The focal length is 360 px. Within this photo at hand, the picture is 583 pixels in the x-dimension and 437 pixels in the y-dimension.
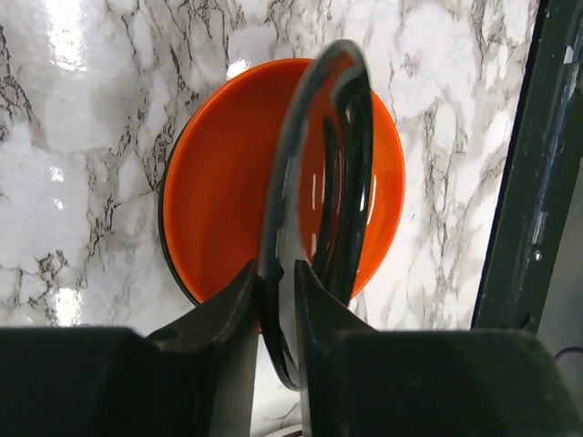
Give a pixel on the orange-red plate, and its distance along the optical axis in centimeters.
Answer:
[229,174], 18.4 centimeters

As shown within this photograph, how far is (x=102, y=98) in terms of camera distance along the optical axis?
0.547 feet

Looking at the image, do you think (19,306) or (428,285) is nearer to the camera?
(19,306)

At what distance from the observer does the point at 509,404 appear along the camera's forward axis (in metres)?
0.03

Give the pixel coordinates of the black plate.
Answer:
[351, 164]

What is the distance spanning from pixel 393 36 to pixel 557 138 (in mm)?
241

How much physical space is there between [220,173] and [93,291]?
3.53 inches

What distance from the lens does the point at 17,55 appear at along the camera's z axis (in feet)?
0.49

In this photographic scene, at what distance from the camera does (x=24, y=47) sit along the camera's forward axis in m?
0.15

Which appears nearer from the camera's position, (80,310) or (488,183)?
(80,310)

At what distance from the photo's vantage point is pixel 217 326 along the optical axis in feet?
0.27

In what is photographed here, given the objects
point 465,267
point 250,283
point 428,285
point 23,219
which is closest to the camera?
point 250,283

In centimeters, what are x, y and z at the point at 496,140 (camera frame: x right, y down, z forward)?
(18.2, -7.4, 31.9)

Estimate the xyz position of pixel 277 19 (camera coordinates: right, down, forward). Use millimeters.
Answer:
(-9, -115, 200)

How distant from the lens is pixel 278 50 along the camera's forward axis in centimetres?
20.4

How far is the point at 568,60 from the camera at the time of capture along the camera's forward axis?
1.142ft

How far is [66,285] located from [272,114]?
5.30 inches

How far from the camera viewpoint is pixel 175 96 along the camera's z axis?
18.2cm

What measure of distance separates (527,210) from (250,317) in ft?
1.22
